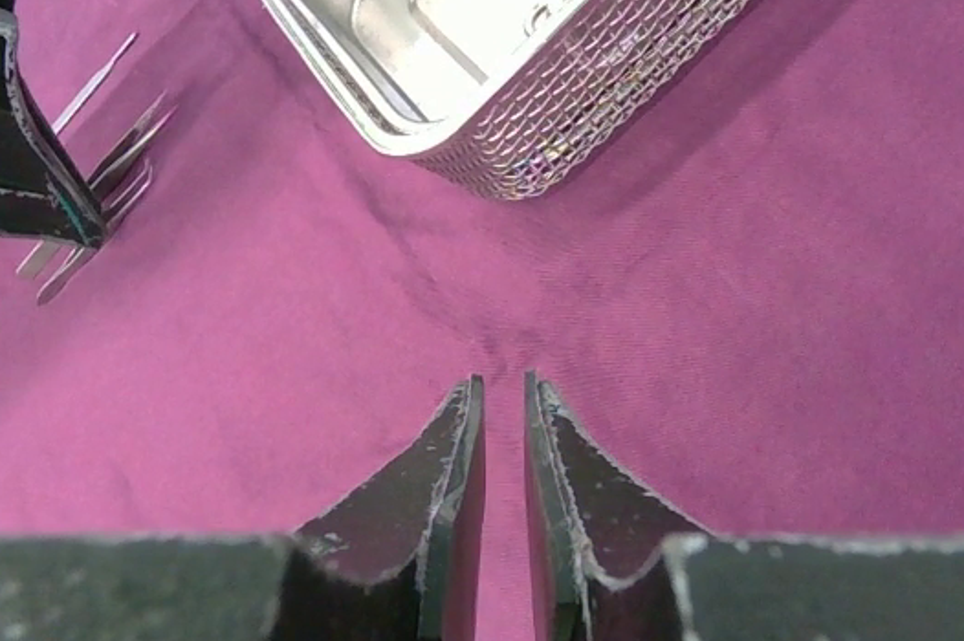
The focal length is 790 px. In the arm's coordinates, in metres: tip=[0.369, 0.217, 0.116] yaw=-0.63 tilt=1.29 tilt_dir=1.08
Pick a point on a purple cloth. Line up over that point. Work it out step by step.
Purple cloth: at (889, 299)
Where the gripper would land: (659, 476)
Error right in the image: about 0.071 m
Error up in the image: about 0.044 m
Image right, in the arm's axes = (cos(yaw), sin(yaw)) = (cos(-0.63), sin(-0.63)) = (0.808, -0.589)
Image up, in the arm's axes = (-sin(yaw), cos(yaw)) = (0.589, 0.808)
Move = error right * image right + error up * image up = 0.071 * (0.808, -0.589) + 0.044 * (0.589, 0.808) = (0.083, -0.006) m
Target = tip + move = (0.369, 0.217) + (0.083, -0.006) = (0.452, 0.211) m
Length of the move = sqrt(0.083^2 + (-0.006)^2) = 0.083 m
Lined up to begin with (within 0.02 m)? 0.083 >= 0.02, so no
